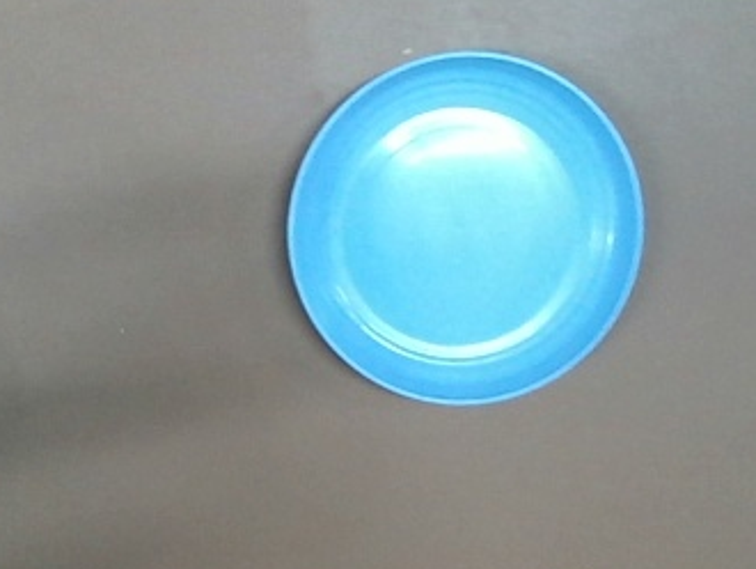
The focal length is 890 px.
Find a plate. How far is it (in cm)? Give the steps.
Location: (466, 216)
Endpoints: (289, 227), (642, 227)
Size in the image = 642 − 289 = 353 px
Physical size ≈ 19.6 cm
Distance from the camera = focal length × physical size ÷ size in the image = 890 × 19.6 ÷ 353 = 49.4 cm
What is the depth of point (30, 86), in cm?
49.7
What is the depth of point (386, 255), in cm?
50.8
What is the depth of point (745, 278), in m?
0.521
